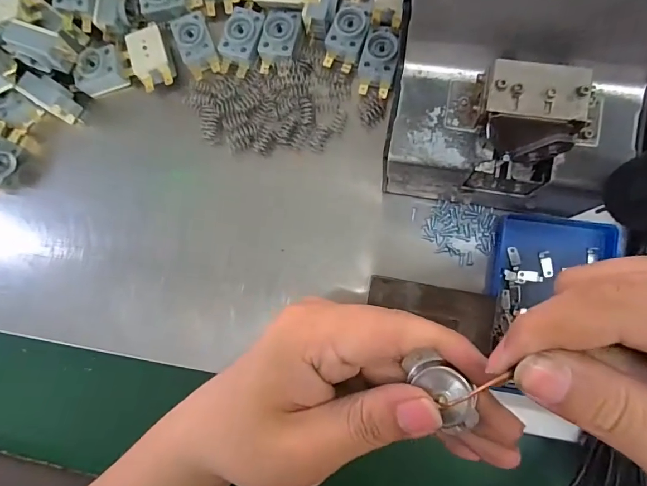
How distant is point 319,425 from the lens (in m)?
0.16

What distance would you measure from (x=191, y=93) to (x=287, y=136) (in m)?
0.09

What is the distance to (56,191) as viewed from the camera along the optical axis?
353mm

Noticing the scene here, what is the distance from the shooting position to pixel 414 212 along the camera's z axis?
0.937ft

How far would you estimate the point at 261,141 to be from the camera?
0.30 m

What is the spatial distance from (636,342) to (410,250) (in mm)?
178

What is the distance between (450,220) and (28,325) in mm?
358

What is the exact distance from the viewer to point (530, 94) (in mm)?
183

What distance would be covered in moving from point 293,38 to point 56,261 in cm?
27.8

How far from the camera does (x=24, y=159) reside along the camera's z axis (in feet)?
1.13

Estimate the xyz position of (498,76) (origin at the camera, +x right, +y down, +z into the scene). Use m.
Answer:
(0.081, -0.076, 0.185)

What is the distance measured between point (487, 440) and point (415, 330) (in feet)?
0.17

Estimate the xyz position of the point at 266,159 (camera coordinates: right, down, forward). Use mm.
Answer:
(-42, -63, 309)

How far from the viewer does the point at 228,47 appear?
1.011 ft

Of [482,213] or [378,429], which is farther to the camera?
[482,213]

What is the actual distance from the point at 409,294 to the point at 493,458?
0.11 metres

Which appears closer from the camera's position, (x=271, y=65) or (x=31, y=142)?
(x=271, y=65)

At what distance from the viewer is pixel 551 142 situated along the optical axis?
7.50 inches

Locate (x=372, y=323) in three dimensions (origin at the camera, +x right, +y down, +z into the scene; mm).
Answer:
(19, 31, 158)

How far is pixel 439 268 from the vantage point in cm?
28.1

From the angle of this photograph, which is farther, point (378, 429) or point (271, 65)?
point (271, 65)

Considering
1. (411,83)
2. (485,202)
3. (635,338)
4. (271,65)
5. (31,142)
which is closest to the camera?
(635,338)

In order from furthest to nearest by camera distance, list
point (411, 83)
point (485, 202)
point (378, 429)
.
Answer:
1. point (485, 202)
2. point (411, 83)
3. point (378, 429)
